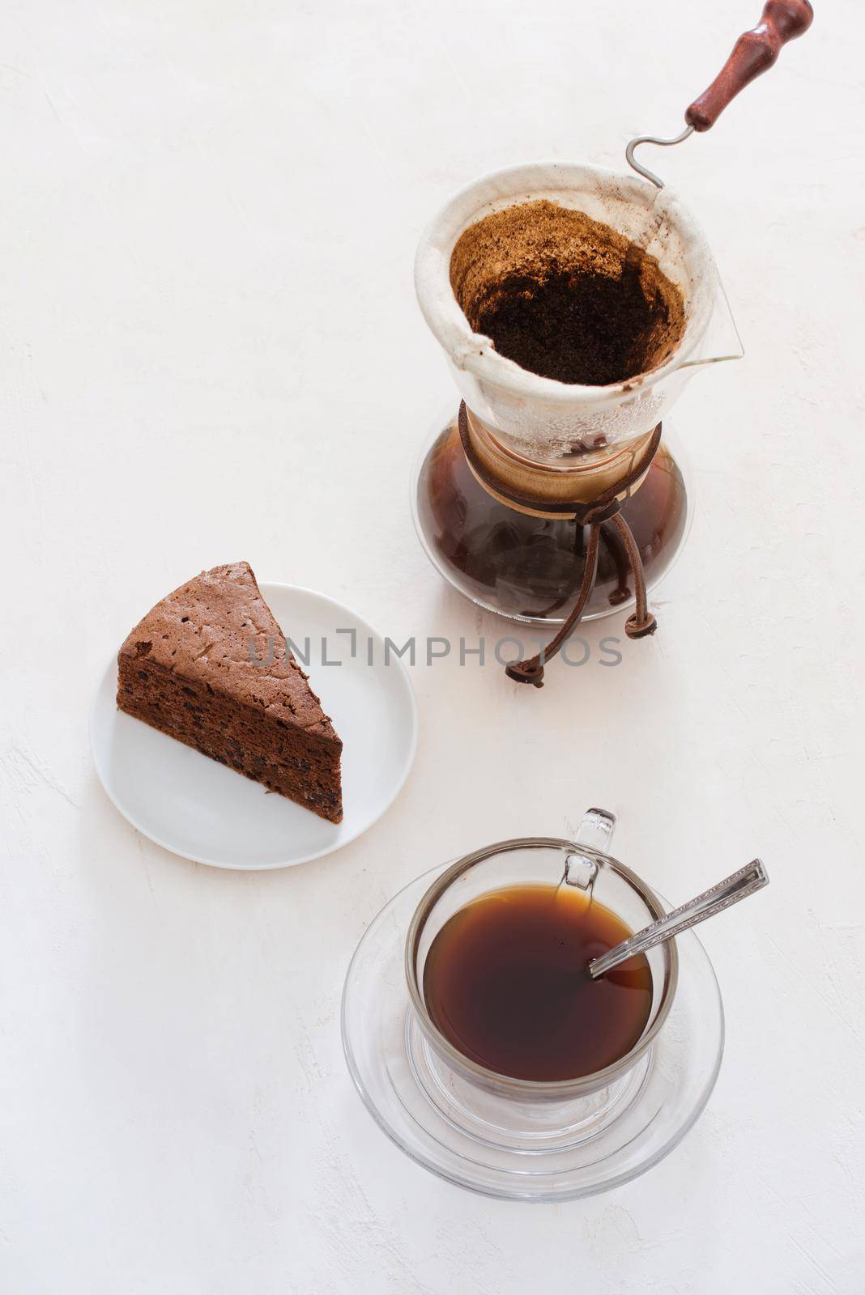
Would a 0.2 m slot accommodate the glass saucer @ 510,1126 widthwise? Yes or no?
Yes.
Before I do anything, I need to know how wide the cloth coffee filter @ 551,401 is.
10.9 cm.
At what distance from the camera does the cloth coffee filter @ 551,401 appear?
68.1 cm.
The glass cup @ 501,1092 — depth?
68.1 cm.
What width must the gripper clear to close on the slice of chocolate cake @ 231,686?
5.9 cm.
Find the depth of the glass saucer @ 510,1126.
73.0 cm.
